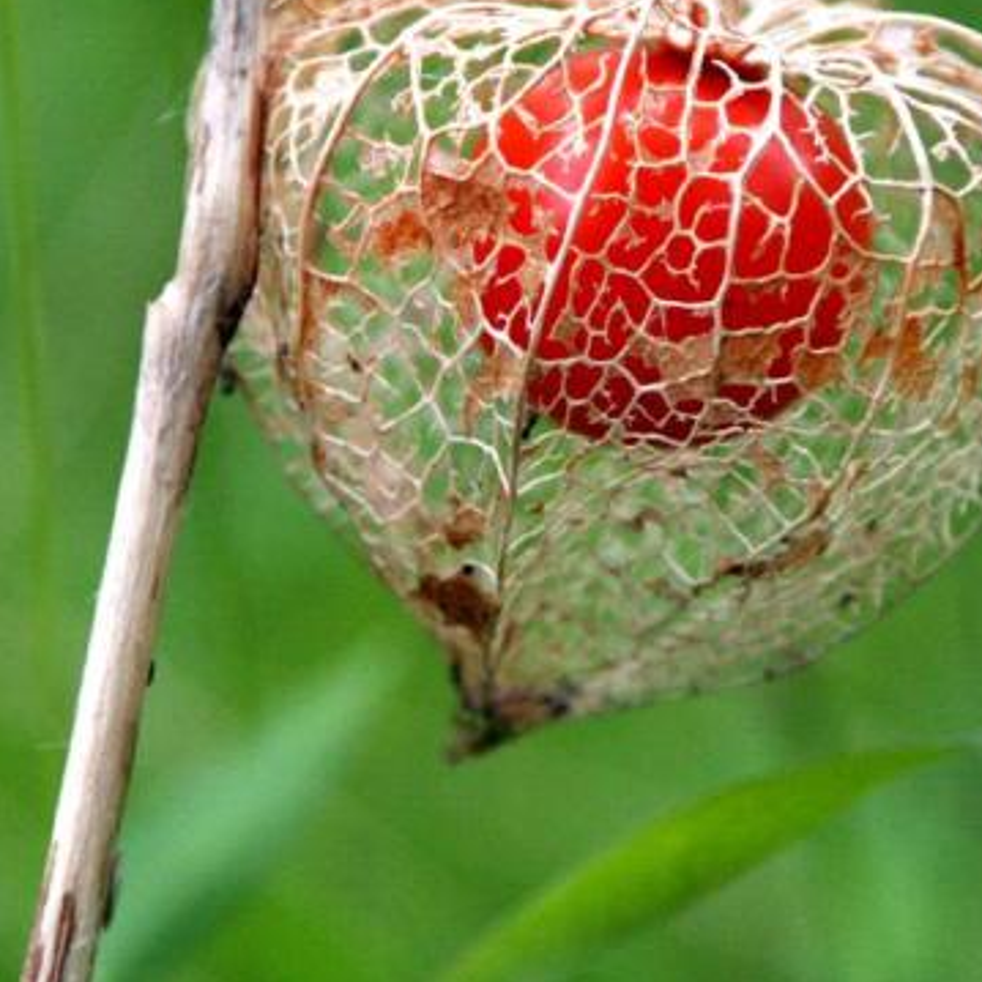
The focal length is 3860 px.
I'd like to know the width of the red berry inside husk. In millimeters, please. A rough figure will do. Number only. 16
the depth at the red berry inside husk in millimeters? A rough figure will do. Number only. 158
